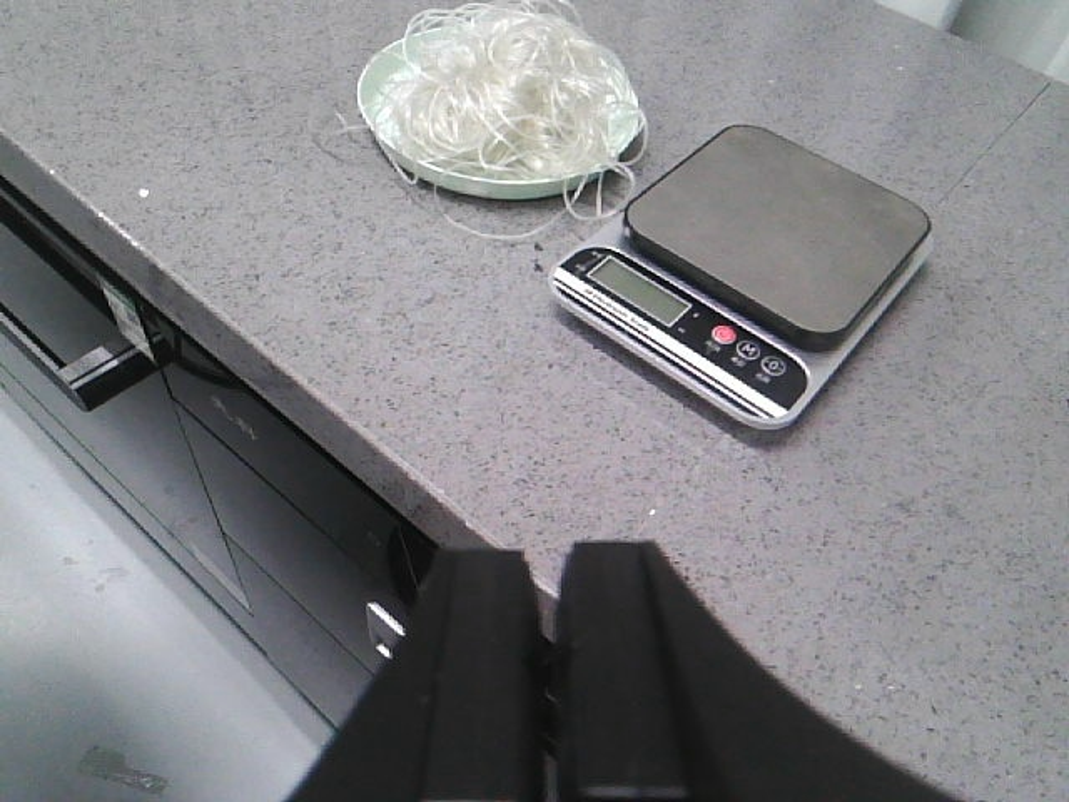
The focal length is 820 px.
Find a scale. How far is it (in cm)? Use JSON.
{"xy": [744, 274], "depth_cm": 42.9}
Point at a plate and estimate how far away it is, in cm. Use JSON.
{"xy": [388, 62], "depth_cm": 56.3}
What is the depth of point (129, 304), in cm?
57.9
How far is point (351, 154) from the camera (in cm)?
51.9
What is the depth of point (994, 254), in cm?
51.9
